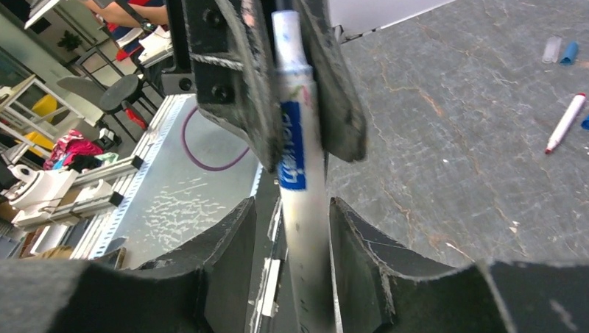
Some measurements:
What's the depth to the point at (587, 139)? Tell me briefly.
Answer: Roughly 32.1 cm.
nearer the camera? the point at (141, 96) or the point at (334, 208)
Tell me briefly.
Answer: The point at (334, 208), I think.
What's the as-the-crow-flies distance from the point at (46, 157) to the point at (587, 139)? Tell me briefly.
Answer: Close to 411.1 cm.
